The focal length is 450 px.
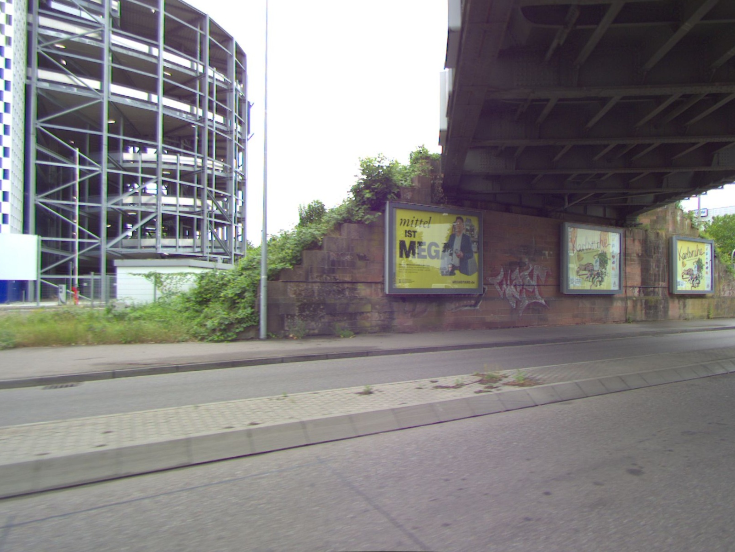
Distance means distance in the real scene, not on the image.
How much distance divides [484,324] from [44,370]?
42.0ft

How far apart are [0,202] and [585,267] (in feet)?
126

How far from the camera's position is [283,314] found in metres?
12.7

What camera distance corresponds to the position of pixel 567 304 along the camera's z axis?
1844 cm

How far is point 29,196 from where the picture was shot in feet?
125

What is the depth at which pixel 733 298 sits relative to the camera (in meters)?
25.4

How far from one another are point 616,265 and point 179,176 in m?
43.5

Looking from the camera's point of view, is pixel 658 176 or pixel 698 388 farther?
pixel 658 176

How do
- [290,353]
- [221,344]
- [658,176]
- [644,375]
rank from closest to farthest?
[644,375] < [290,353] < [221,344] < [658,176]

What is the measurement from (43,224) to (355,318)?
1964 inches

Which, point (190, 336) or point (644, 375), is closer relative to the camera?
point (644, 375)

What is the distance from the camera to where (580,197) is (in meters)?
18.2

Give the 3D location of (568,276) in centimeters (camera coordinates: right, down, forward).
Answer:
(829, 0, 1829)

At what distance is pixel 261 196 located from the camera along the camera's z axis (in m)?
12.3

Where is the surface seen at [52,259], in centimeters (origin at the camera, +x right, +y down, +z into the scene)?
(-3226, -165, 4810)

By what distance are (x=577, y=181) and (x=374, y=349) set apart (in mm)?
10713

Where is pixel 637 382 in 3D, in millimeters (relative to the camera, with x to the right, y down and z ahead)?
(4104, 1560, 6667)

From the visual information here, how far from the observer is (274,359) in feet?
31.1

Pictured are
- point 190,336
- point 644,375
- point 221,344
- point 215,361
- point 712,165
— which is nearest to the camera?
point 644,375

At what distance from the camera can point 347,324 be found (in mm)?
13665

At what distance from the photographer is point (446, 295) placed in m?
15.6

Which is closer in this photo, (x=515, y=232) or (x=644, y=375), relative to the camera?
(x=644, y=375)

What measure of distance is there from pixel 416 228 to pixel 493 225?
3770 mm
